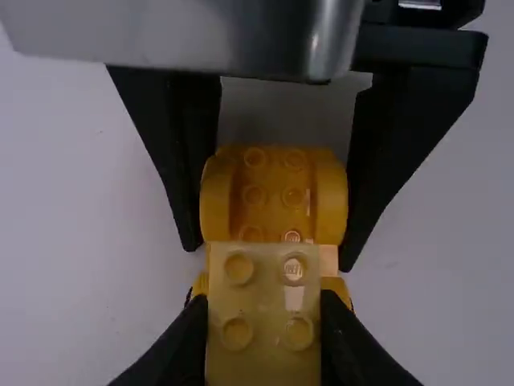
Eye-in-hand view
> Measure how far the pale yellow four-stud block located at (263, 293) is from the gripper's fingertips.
roughly 1.0 centimeters
